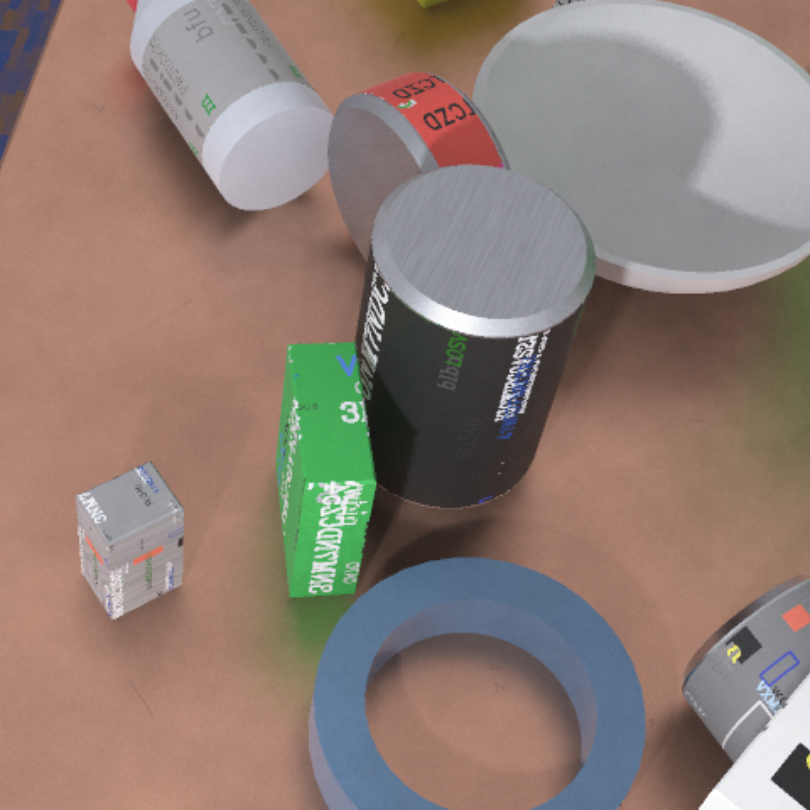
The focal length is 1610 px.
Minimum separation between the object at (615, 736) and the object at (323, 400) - 10 mm
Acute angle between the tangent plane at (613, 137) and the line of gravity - 57 degrees
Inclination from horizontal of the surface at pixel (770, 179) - 40 degrees
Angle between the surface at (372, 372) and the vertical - 0 degrees
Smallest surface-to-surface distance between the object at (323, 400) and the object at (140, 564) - 36 mm
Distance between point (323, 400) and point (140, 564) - 80 mm
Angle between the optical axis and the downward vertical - 36 degrees
